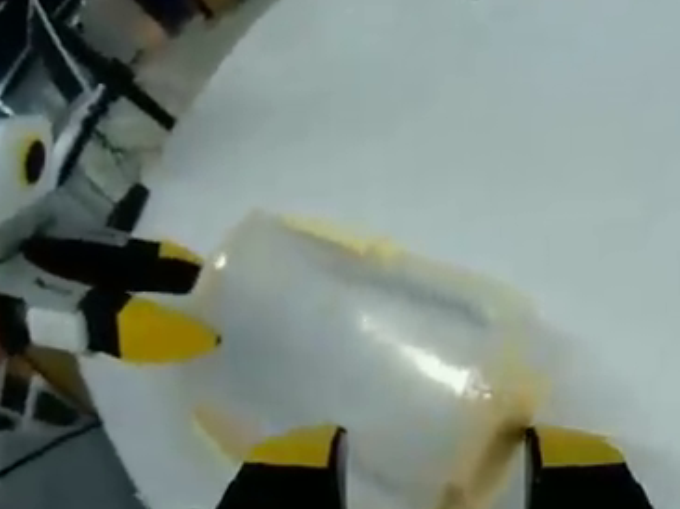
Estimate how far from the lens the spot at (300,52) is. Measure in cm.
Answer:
46.6 centimeters.
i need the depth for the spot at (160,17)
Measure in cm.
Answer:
431.1 centimeters.
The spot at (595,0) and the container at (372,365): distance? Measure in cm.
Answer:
34.4 centimeters.
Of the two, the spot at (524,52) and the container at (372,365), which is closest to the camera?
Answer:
The container at (372,365).
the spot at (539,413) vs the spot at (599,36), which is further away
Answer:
The spot at (599,36).
